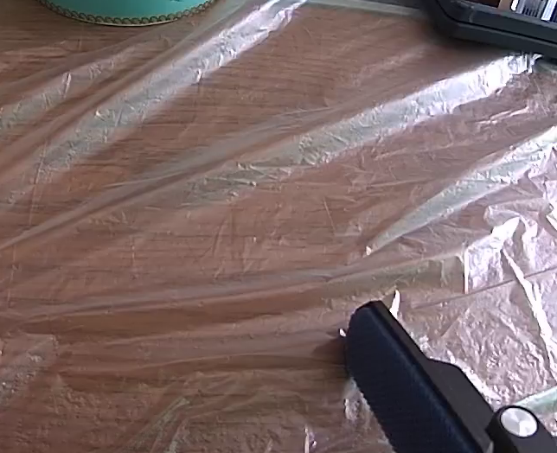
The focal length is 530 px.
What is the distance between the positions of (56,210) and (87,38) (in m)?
0.061

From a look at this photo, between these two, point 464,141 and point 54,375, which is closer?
point 54,375

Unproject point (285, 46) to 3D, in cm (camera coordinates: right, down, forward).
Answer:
(0.4, -5.7, 16.4)

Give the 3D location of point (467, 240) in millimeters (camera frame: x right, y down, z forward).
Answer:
(54, 5, 144)

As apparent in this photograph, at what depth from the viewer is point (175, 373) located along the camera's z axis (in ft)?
0.354

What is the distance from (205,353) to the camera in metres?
0.112

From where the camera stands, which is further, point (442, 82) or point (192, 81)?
point (442, 82)

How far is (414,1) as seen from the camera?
197mm

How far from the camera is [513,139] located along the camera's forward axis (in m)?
0.170

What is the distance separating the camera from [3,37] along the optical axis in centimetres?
14.0

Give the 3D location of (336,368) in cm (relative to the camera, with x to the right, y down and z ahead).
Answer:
(1.4, 3.2, 11.8)

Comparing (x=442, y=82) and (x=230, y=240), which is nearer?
(x=230, y=240)

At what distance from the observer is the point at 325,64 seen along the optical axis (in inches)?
6.48

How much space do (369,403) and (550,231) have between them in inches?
3.50

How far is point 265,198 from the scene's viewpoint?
13.4cm

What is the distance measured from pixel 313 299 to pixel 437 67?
10.2 cm

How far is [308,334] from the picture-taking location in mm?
120

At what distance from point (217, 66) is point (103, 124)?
0.132 ft

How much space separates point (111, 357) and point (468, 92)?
145 mm

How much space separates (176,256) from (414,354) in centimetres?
5.8

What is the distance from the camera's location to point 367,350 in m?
0.111

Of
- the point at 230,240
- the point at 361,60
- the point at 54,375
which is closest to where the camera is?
the point at 54,375

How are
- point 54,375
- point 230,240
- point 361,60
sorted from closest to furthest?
point 54,375 < point 230,240 < point 361,60
